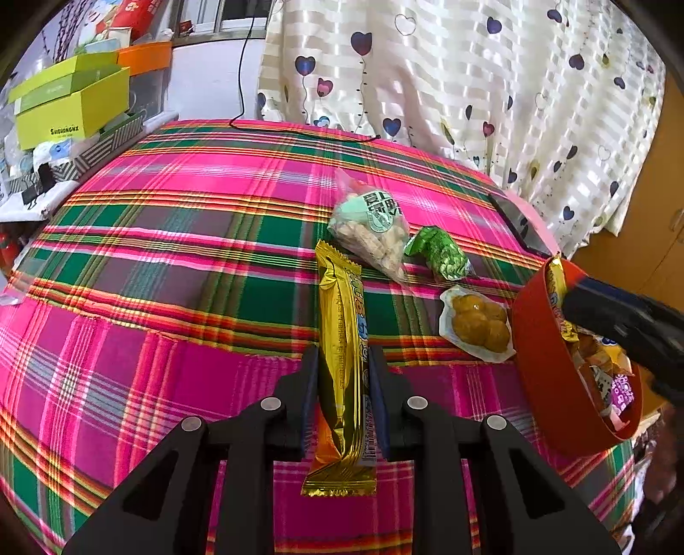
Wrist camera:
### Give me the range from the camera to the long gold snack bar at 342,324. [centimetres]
Approx. 11.8 centimetres.

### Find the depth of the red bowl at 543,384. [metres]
Approx. 0.143 metres.

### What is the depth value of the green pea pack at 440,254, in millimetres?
Approx. 195 millimetres.

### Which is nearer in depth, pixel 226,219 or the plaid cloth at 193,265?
The plaid cloth at 193,265.

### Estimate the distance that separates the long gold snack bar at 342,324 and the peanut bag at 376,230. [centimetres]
Approx. 9.5 centimetres.

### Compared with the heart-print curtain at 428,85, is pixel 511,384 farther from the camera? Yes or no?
No.

